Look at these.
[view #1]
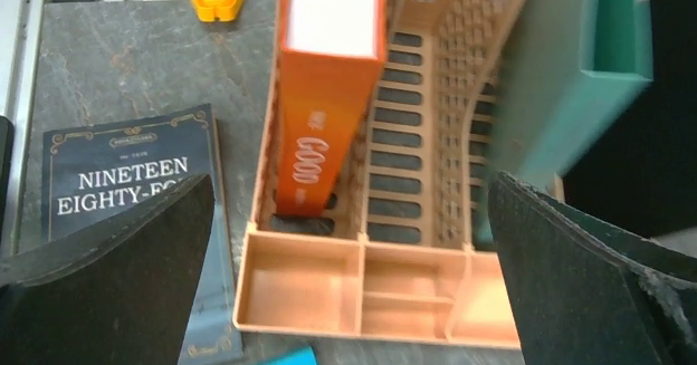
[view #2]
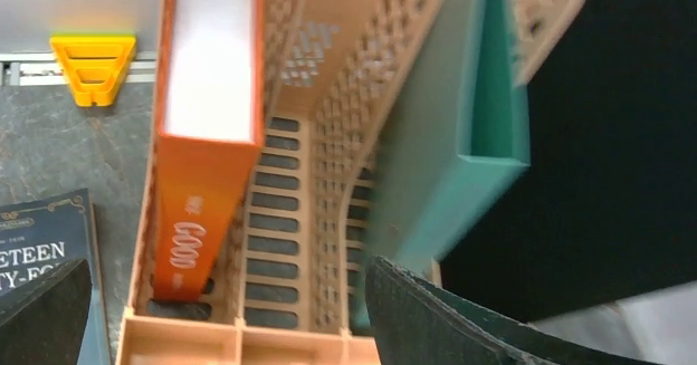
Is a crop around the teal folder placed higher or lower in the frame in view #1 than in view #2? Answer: higher
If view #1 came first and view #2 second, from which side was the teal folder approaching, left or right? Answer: right
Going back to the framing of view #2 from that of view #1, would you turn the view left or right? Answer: right
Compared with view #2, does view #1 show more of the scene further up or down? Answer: down
